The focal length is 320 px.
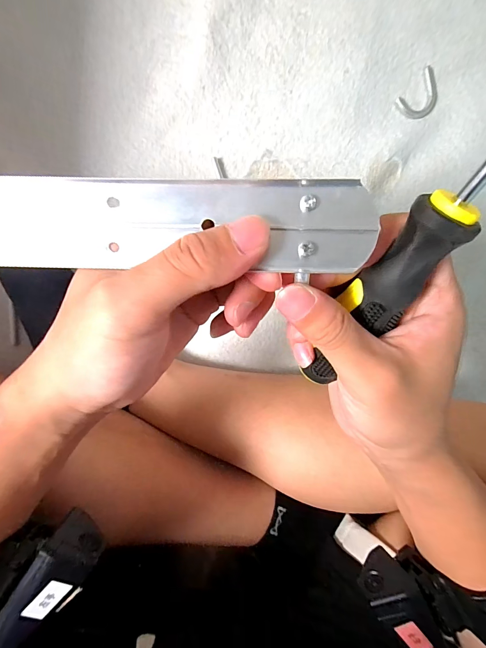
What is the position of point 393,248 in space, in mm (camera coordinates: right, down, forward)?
(61, -31, 130)

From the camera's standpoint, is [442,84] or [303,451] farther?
[442,84]

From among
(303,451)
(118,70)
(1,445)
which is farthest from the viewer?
(118,70)

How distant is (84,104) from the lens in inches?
11.72

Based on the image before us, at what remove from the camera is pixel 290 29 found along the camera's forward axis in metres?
0.30

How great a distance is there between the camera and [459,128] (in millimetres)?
317

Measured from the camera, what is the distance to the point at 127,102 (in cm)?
30.0

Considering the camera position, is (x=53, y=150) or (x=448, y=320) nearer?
(x=448, y=320)

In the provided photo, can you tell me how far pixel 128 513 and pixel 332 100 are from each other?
0.40m

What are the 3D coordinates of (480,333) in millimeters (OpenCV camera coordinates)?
(251, 10, 342)

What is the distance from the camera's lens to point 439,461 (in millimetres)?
157

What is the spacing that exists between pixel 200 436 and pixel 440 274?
0.749ft

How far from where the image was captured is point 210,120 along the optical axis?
30.6 centimetres

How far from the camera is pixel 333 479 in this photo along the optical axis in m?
0.26

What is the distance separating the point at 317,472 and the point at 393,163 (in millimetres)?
295

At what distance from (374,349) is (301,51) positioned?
0.32 meters

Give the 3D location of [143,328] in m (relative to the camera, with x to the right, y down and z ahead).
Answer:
(-0.034, 0.001, 0.111)

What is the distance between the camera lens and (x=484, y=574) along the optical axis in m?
0.17

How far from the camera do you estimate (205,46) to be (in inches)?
11.64

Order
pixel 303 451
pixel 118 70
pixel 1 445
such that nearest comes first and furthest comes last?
pixel 1 445 < pixel 303 451 < pixel 118 70

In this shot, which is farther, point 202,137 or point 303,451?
point 202,137

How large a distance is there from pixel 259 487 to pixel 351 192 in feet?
0.89

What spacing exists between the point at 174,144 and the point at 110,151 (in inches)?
2.38
